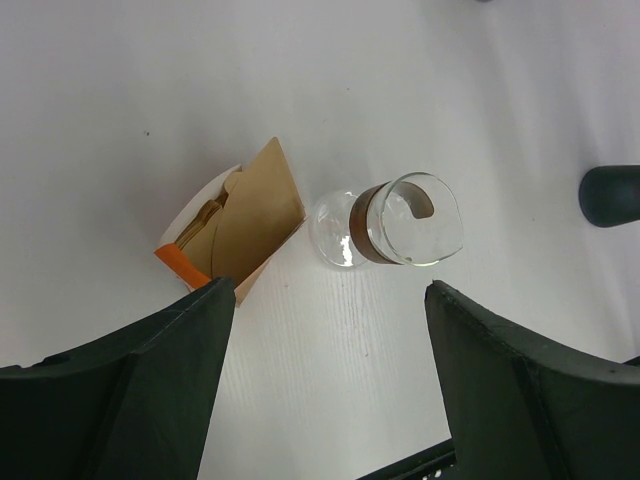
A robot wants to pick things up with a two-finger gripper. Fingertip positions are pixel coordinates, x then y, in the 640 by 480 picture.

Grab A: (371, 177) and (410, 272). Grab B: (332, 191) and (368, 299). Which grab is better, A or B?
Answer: A

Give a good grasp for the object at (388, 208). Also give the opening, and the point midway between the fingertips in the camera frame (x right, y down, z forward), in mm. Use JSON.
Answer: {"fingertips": [[388, 169], [404, 275]], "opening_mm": 90, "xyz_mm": [60, -15, 328]}

